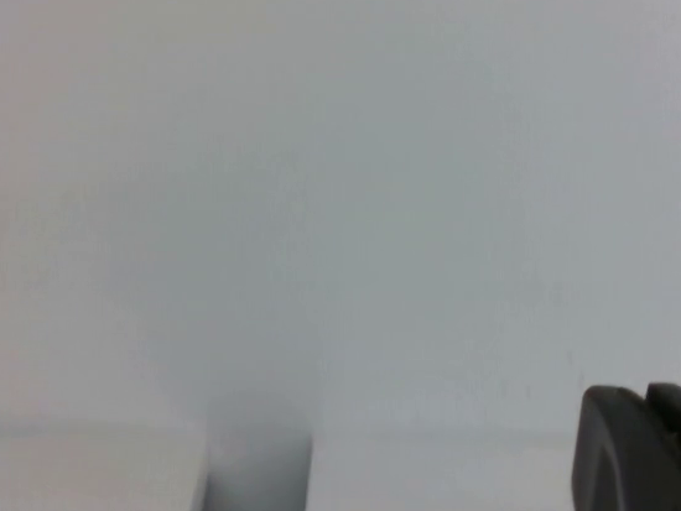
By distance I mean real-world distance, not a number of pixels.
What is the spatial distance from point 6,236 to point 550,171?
377 mm

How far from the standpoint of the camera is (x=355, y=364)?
55.7cm

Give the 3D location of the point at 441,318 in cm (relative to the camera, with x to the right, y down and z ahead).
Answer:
(7.4, 4.6, 54.8)

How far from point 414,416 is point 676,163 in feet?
0.857

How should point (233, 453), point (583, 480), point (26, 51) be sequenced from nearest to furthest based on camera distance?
point (583, 480) < point (26, 51) < point (233, 453)

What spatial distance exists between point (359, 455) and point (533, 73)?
0.321 meters

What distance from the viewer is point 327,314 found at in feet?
1.785

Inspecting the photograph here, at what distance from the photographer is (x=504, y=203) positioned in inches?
20.51

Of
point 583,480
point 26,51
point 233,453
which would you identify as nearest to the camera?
point 583,480

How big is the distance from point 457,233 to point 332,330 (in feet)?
0.380

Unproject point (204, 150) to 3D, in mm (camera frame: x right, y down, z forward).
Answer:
(-91, -71, 501)

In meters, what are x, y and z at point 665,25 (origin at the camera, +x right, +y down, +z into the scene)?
(0.206, -0.146, 0.478)

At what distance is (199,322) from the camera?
544 millimetres

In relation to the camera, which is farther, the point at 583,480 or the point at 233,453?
the point at 233,453

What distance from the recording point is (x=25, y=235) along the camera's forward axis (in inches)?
20.51

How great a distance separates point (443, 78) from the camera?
487 mm

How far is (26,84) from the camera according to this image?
1.592 feet

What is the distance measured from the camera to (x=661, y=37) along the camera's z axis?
48.1 centimetres

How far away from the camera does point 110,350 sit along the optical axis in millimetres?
550

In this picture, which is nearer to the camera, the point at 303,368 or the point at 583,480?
the point at 583,480

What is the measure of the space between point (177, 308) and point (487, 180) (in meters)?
0.238

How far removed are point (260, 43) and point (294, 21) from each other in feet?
0.084
